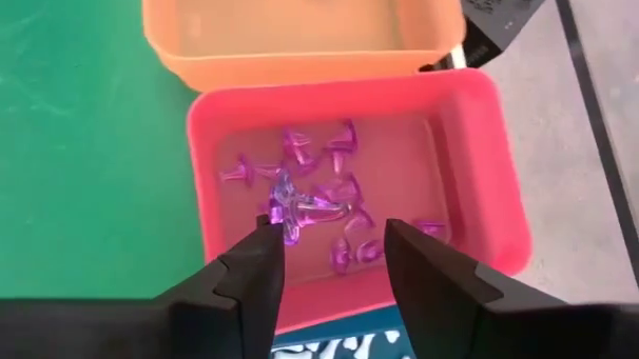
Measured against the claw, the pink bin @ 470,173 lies right.
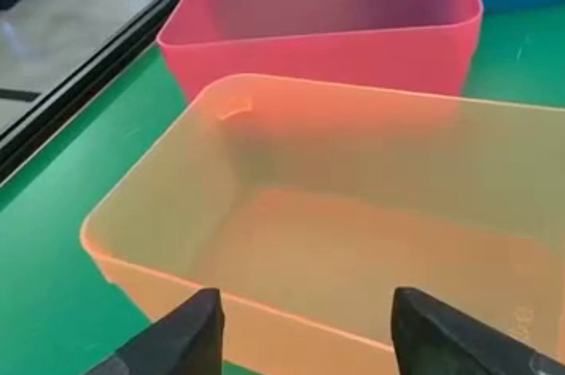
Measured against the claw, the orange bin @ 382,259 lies right.
